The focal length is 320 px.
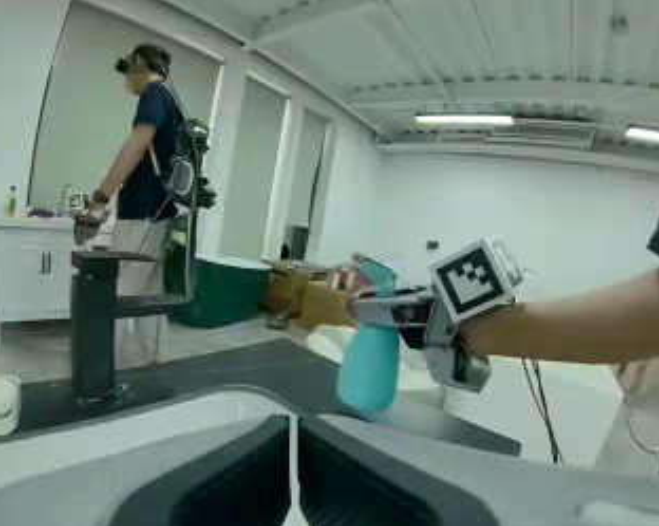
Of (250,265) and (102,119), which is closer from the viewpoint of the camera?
(102,119)

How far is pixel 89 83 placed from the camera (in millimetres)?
1942

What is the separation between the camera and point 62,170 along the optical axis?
1.95 m

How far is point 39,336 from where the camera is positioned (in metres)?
1.63

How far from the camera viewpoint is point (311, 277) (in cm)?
327.9

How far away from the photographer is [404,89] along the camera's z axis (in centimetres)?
369.2

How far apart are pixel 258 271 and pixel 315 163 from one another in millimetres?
2068

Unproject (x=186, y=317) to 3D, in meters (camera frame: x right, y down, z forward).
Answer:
(-1.234, 0.484, 2.579)

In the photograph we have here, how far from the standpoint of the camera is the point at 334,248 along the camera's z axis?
4768 mm

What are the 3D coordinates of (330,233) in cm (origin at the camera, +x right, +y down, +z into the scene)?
(1.9, -43.2, 462.8)

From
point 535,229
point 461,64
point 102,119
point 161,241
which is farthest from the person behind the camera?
point 535,229

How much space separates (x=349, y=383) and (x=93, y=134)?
283.1 cm

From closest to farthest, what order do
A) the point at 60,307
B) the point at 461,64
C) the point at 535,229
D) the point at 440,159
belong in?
the point at 60,307, the point at 461,64, the point at 535,229, the point at 440,159

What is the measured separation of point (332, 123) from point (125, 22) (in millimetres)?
2917

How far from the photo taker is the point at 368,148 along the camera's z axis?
498.1 centimetres

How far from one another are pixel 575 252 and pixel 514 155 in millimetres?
1580

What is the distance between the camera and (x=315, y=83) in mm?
3569

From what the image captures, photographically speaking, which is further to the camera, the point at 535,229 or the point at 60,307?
the point at 535,229

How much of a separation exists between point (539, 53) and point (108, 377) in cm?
368.1

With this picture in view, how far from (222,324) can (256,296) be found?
0.47 meters

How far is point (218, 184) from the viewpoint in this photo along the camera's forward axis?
3.10m

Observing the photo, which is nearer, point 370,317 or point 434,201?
point 370,317

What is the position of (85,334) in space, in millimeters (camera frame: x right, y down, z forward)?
(-276, 84, 298)
